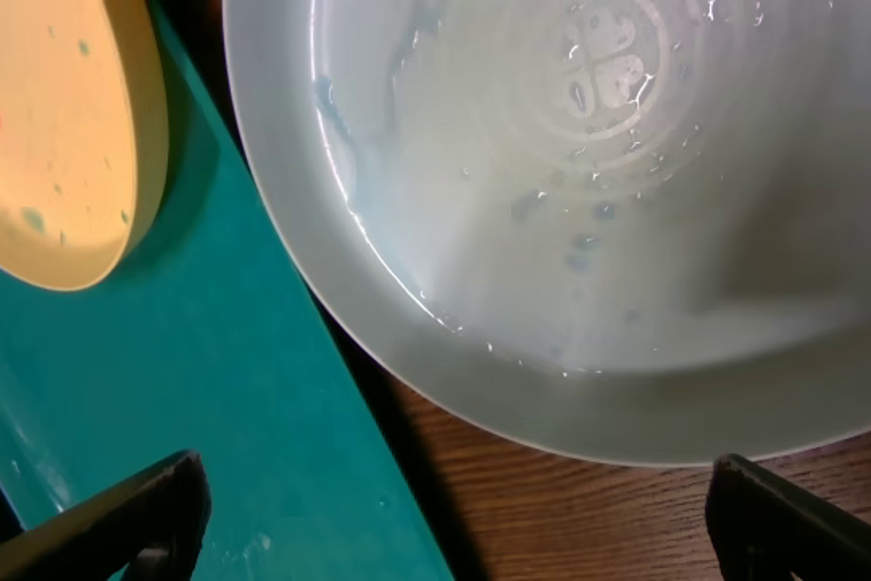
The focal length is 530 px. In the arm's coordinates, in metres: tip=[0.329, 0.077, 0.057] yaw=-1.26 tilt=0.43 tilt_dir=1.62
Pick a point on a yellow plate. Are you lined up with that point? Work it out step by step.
Yellow plate: pixel (41, 146)
Going straight down, the gripper lands at: (546, 345)
Offset right in the image: about -0.209 m
Offset up in the image: about 0.050 m
Image right, in the arm's axes = (cos(yaw), sin(yaw)) = (cos(-1.26), sin(-1.26)) = (0.306, -0.952)
Image up, in the arm's axes = (-sin(yaw), cos(yaw)) = (0.952, 0.306)
Move = offset right * image right + offset up * image up = -0.209 * (0.306, -0.952) + 0.050 * (0.952, 0.306) = (-0.016, 0.214) m
Target = tip + move = (0.329, 0.077) + (-0.016, 0.214) = (0.313, 0.291) m
Length of the move = sqrt((-0.016)^2 + 0.214^2) = 0.215 m
Lined up (within 0.02 m)? 0.215 >= 0.02, so no
